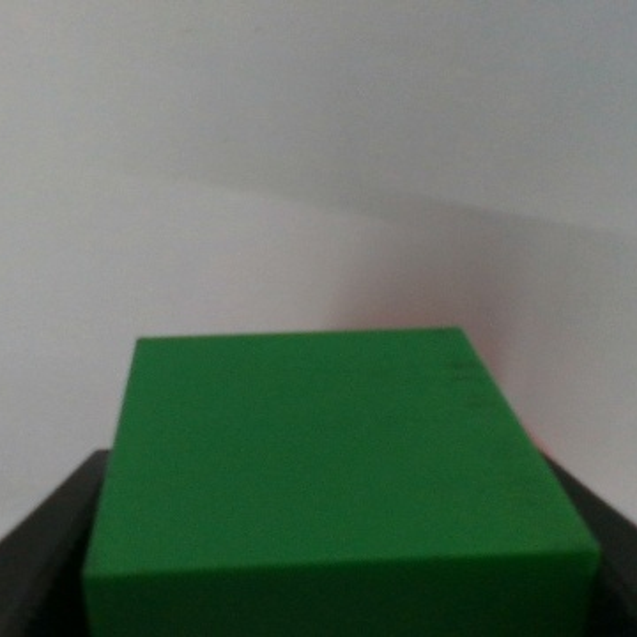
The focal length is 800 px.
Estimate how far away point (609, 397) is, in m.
0.197
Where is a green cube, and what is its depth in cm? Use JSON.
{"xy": [337, 503], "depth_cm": 8.8}
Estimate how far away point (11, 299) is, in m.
0.192
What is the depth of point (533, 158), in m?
0.188
